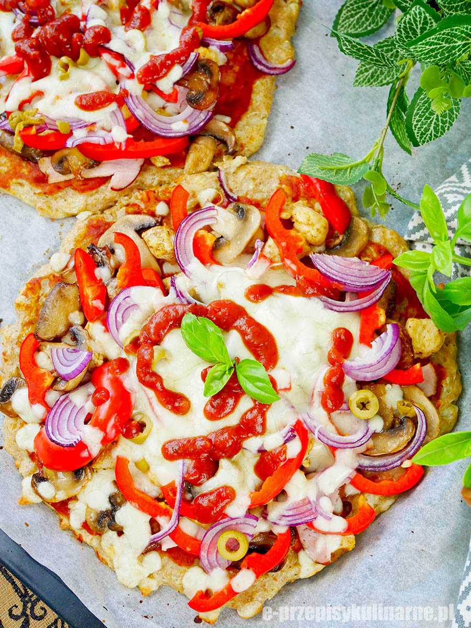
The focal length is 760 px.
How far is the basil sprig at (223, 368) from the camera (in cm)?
46.8
